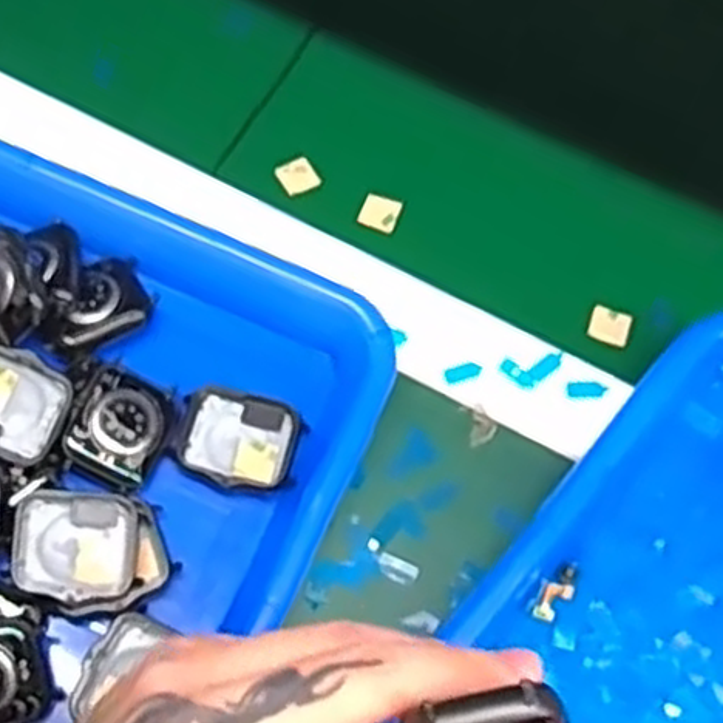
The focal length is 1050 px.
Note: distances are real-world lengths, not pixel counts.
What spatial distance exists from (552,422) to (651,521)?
0.052 metres

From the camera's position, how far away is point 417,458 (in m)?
0.412

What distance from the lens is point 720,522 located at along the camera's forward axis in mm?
409

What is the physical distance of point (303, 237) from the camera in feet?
1.477

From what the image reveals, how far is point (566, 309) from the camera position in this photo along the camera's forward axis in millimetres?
452

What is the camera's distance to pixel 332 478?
374mm

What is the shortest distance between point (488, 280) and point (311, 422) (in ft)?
0.354

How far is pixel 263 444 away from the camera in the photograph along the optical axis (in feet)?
1.296

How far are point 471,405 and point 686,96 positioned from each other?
1.104 ft

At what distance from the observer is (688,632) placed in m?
0.388

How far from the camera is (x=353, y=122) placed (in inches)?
18.96

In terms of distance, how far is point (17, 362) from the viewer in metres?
0.370

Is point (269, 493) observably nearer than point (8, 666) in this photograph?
No

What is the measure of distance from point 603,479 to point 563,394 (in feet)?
0.162

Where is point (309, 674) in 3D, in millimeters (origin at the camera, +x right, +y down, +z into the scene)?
(-12, 71, 234)

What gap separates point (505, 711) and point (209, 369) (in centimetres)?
20.9

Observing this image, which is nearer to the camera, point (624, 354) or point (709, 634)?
point (709, 634)

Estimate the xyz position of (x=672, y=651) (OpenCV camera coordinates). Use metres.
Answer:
(0.110, 0.105, 0.384)

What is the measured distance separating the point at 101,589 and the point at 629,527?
197 millimetres

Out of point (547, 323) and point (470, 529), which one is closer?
point (470, 529)

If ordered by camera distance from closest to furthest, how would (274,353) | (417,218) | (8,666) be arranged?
1. (8,666)
2. (274,353)
3. (417,218)

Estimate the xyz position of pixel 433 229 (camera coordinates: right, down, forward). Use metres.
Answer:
(0.029, -0.056, 0.464)

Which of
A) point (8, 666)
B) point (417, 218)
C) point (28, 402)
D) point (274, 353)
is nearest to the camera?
point (8, 666)
